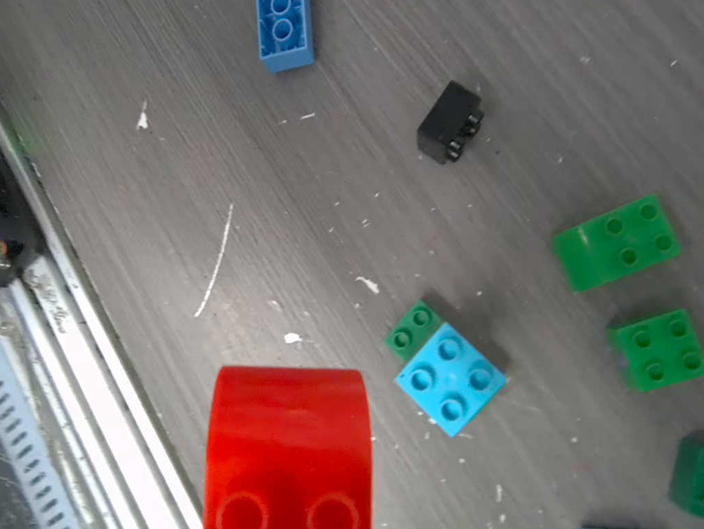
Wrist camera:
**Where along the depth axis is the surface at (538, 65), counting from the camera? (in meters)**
About 0.294 m

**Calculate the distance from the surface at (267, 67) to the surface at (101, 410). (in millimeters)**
About 263 mm

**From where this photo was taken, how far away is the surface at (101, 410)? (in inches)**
About 12.9 in

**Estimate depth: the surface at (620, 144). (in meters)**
About 0.283 m

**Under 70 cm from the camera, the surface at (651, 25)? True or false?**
True

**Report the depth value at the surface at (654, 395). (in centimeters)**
About 26.9 cm

